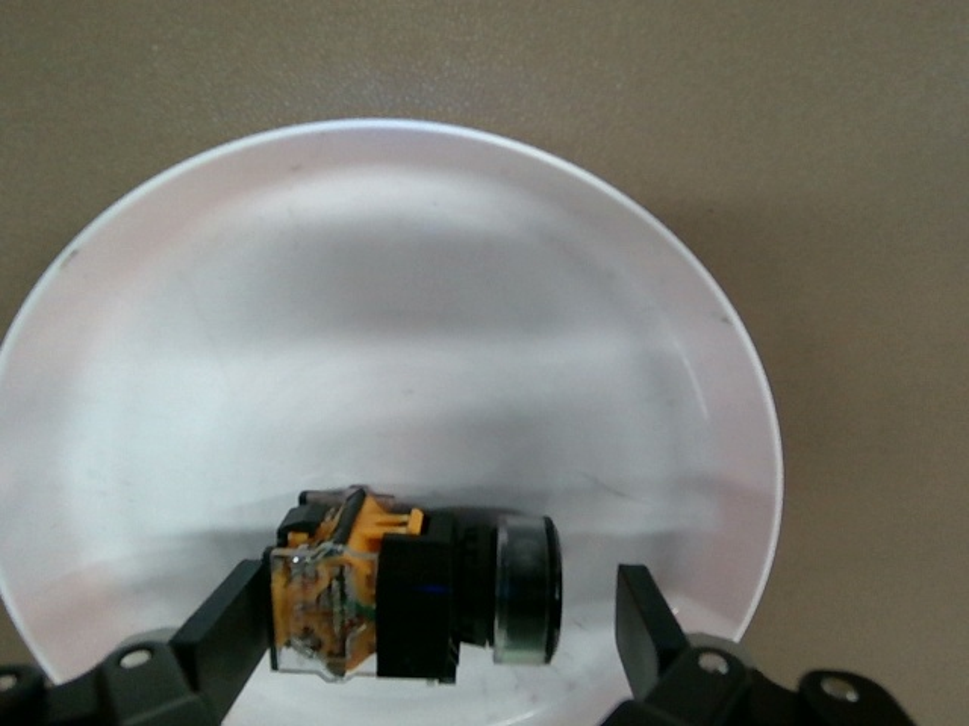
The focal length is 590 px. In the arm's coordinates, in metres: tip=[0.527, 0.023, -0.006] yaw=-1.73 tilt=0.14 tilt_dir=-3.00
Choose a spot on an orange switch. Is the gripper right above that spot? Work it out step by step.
Orange switch: at (364, 583)
Going straight down, the gripper lands at: (449, 578)
Offset right in the image: about -0.018 m
Offset up in the image: about 0.019 m
Image right, in the arm's axes = (cos(yaw), sin(yaw)) = (cos(-1.73), sin(-1.73)) = (-0.159, -0.987)
Image up, in the arm's axes = (-sin(yaw), cos(yaw)) = (0.987, -0.159)
Move = offset right * image right + offset up * image up = -0.018 * (-0.159, -0.987) + 0.019 * (0.987, -0.159) = (0.022, 0.015) m
Goal = tip + move = (0.527, 0.023) + (0.022, 0.015) = (0.549, 0.038) m
Distance to move = sqrt(0.022^2 + 0.015^2) = 0.027 m
Lined up (within 0.02 m)? 0.027 >= 0.02, so no
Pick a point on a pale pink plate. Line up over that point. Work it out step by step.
Pale pink plate: at (379, 303)
Going straight down, the gripper lands at: (449, 578)
Offset right in the image: about -0.015 m
Offset up in the image: about 0.079 m
Image right, in the arm's axes = (cos(yaw), sin(yaw)) = (cos(-1.73), sin(-1.73)) = (-0.159, -0.987)
Image up, in the arm's axes = (-sin(yaw), cos(yaw)) = (0.987, -0.159)
Move = offset right * image right + offset up * image up = -0.015 * (-0.159, -0.987) + 0.079 * (0.987, -0.159) = (0.080, 0.002) m
Goal = tip + move = (0.527, 0.023) + (0.080, 0.002) = (0.607, 0.025) m
Distance to move = sqrt(0.080^2 + 0.002^2) = 0.080 m
Already lined up (within 0.02 m)? 0.080 >= 0.02, so no
